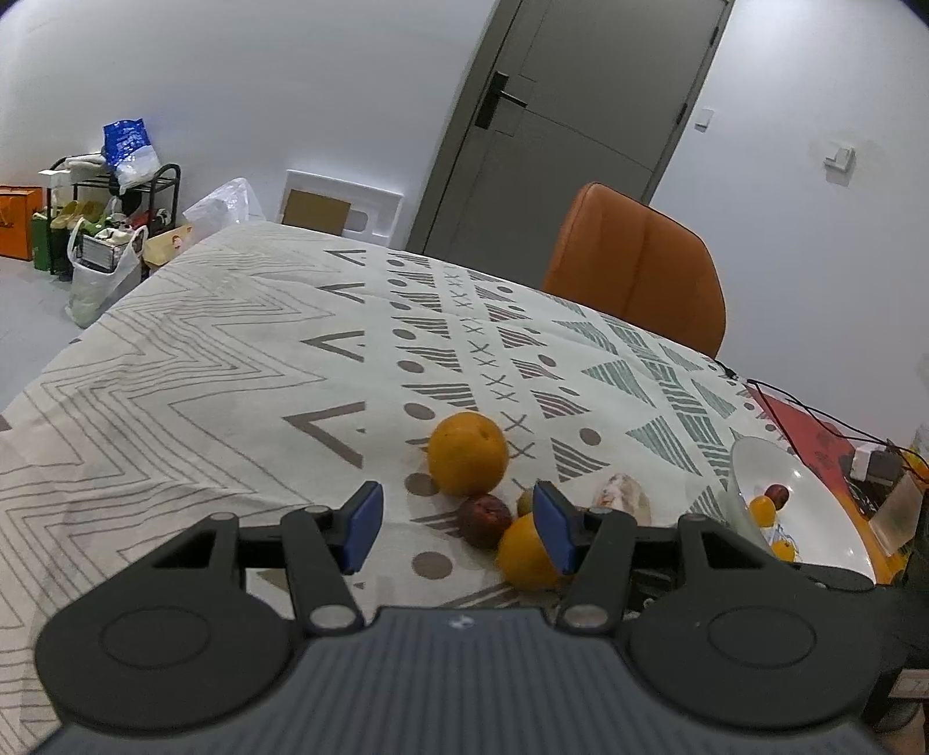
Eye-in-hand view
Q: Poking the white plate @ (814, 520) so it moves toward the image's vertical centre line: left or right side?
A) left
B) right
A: B) right
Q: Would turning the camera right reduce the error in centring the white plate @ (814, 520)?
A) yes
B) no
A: A) yes
